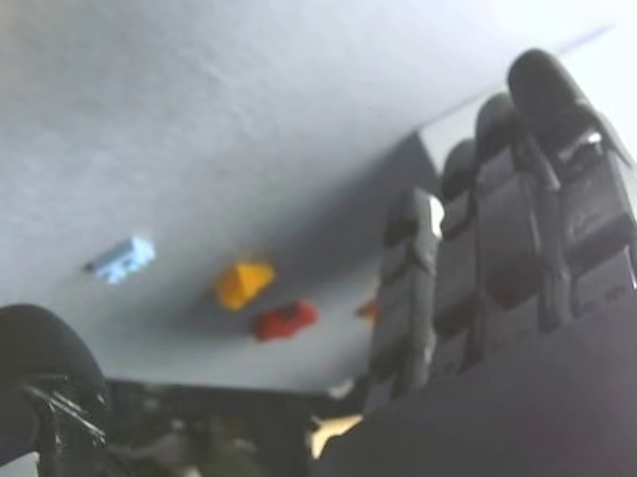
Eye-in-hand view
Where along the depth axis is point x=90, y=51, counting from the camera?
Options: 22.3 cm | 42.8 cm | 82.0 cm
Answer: 22.3 cm
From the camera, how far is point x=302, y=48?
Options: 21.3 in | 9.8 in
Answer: 9.8 in
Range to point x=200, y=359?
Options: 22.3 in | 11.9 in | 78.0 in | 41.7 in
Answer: 22.3 in
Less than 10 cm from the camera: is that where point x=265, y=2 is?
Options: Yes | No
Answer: No
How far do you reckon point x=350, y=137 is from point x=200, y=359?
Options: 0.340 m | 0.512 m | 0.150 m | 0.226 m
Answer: 0.340 m
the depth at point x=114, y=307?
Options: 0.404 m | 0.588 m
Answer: 0.404 m
